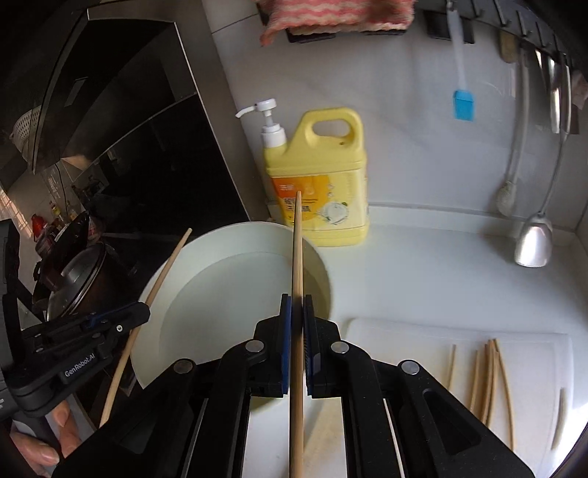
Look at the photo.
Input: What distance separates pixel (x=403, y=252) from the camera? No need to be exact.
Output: About 34 cm
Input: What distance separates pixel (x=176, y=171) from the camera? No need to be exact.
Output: About 36 cm
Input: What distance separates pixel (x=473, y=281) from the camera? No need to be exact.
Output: About 26 cm
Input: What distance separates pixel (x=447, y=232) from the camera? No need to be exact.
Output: About 34 cm
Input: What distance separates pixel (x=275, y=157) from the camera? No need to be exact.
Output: About 28 cm
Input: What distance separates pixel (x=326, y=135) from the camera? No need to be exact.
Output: About 29 cm
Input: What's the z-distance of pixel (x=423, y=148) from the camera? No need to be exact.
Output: About 28 cm
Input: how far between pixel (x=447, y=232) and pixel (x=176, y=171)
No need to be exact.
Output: About 50 cm
